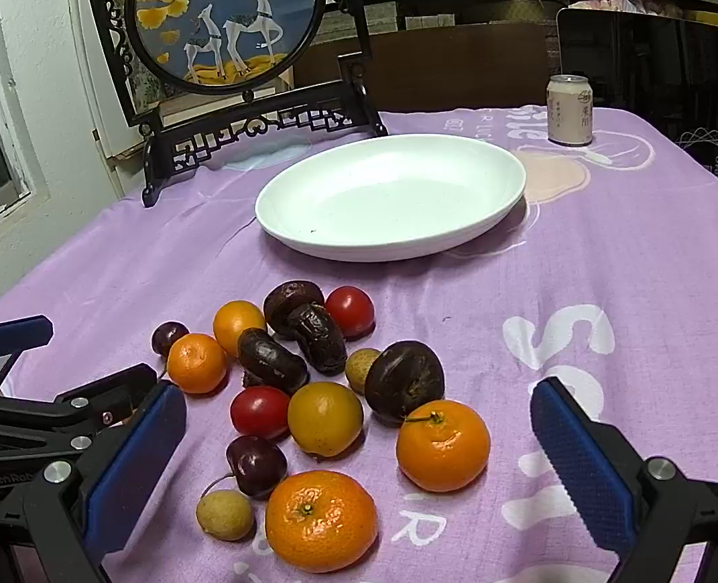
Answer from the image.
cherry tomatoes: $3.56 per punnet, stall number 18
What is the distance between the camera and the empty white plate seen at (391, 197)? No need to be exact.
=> 16 inches.
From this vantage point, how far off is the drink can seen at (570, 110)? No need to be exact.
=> 18 inches.
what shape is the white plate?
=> round
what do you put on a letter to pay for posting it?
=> a postage stamp
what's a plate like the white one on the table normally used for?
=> serving food
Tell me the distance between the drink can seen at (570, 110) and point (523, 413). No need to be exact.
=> 17 inches.
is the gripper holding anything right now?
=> no, its jaws are open and not holding anything.
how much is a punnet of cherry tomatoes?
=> a punnet of cherry tomatoes costs $3.56.
